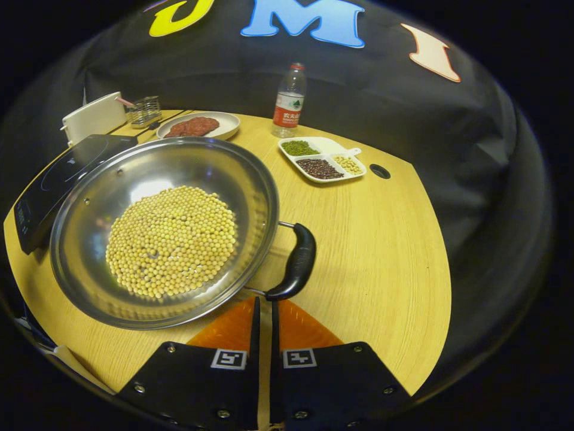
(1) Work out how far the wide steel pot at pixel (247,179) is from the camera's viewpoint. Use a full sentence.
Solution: The camera's distance to the wide steel pot at pixel (247,179) comes out to 211 mm.
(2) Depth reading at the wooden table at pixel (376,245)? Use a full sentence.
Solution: Looking through the camera, the wooden table at pixel (376,245) is about 251 mm away.
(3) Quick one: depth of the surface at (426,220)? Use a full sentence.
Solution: In this image, the depth of the surface at (426,220) is roughly 312 mm.
